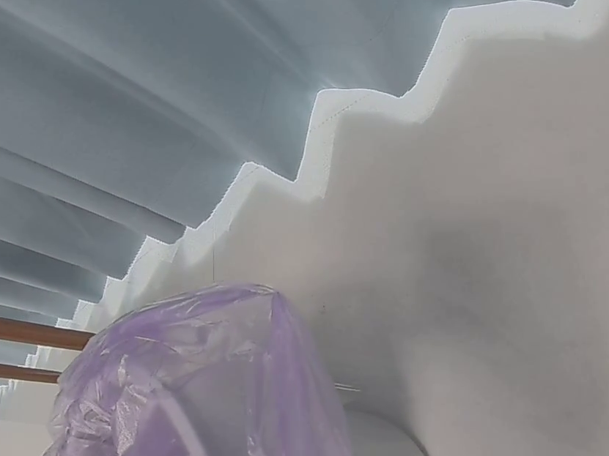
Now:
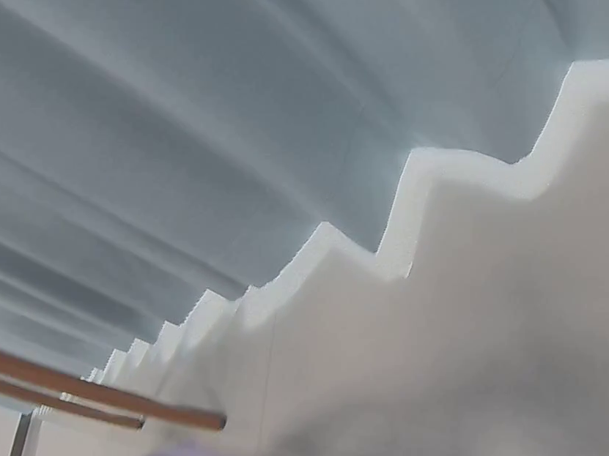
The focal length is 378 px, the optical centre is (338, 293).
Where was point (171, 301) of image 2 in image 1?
[113, 254]
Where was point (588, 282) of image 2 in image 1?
[464, 181]
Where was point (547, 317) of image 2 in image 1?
[435, 210]
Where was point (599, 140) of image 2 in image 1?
[473, 71]
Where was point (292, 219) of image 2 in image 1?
[221, 159]
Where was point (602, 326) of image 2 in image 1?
[477, 211]
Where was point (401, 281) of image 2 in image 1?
[319, 201]
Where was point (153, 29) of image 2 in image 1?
[96, 3]
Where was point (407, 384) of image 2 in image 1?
[333, 280]
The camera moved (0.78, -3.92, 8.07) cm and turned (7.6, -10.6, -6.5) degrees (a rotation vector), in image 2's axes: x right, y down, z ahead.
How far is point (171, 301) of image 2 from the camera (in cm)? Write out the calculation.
Match in image 1: (113, 254)
Lens distortion: too large to triangulate
Depth ≈ 65.2 cm
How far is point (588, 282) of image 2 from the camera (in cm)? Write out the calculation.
Match in image 1: (464, 181)
Lens distortion: too large to triangulate
Depth ≈ 26.4 cm
